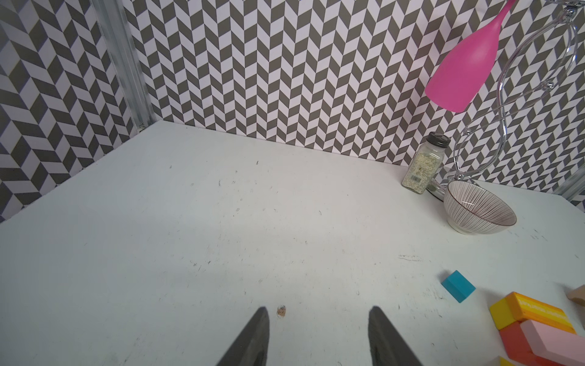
Input: The yellow block at (516, 308) sideways from the fingers: how far?
Output: right: 24.2 centimetres
Input: Based on the wrist camera image, which vertical direction must the end effector shift to point directly at the red block at (516, 346)?
Output: down
Input: Determine whether the pink slab at (543, 337) is positioned to the right of the gripper in the frame.
Output: yep
Input: remaining TCP advance to the red block at (516, 346)?
Output: roughly 7.3 centimetres
Input: right shift needed to reach the teal block at (460, 287)?
Output: yep
